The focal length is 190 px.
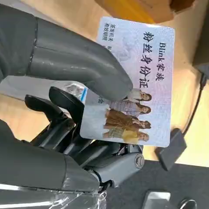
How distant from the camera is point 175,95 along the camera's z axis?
42.2 centimetres

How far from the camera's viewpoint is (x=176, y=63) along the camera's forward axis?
418 millimetres

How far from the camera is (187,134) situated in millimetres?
465

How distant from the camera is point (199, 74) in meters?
0.470
